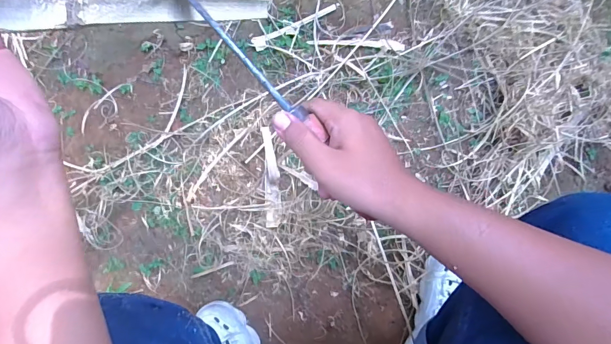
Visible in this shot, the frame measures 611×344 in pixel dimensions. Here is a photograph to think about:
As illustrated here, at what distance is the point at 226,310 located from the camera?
66.6 centimetres

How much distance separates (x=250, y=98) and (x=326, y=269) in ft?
1.238

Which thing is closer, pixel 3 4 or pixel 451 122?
pixel 3 4

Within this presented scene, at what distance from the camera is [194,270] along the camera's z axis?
0.693 meters

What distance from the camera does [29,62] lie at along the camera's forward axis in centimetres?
75.5

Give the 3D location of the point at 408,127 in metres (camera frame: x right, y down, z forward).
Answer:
(0.209, -0.091, 0.742)

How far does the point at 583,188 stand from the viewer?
715 mm

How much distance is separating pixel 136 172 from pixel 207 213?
0.162 m

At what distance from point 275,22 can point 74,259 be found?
679mm

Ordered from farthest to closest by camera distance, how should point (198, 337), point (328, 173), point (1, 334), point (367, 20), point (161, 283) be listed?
point (367, 20) > point (161, 283) > point (198, 337) > point (328, 173) > point (1, 334)

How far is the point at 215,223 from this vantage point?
0.708 m

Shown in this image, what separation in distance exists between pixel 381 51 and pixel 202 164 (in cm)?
43.5

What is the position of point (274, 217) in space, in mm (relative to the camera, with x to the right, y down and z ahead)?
(-59, 86, 692)

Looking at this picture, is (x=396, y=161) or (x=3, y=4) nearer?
(x=3, y=4)

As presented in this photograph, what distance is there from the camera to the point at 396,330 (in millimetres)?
688

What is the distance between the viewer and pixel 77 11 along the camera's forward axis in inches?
9.68

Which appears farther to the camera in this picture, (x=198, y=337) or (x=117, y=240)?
(x=117, y=240)

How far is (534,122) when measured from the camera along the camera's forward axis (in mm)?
685

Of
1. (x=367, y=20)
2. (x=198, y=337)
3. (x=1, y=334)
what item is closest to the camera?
(x=1, y=334)

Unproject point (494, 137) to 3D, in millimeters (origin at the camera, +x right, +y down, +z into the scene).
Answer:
(360, -66, 694)

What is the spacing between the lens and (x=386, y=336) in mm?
687

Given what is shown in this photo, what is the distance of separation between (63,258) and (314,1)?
733mm

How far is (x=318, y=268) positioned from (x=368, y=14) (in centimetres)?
53.4
